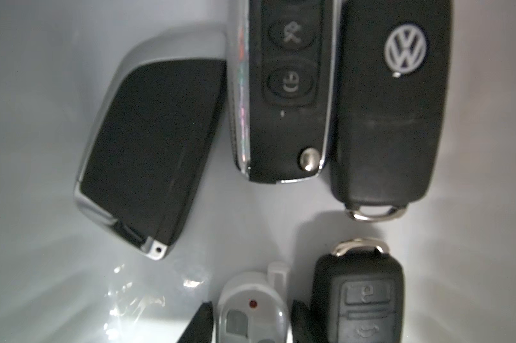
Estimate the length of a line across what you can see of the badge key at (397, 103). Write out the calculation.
Actual size: about 3.3 cm
Endpoints: (336, 99), (444, 107)
Size in the image = sqrt((444 - 336)^2 + (107 - 99)^2) = 108 px
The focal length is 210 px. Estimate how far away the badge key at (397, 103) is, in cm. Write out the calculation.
Distance = focal length * actual size / size in the image = 210 * 3.3 / 108 = 6.4 cm
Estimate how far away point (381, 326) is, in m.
0.08
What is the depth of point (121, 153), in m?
0.07
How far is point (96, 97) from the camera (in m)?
0.08
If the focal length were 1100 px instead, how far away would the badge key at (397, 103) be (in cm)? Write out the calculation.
Distance = focal length * actual size / size in the image = 1100 * 3.3 / 108 = 33.6 cm
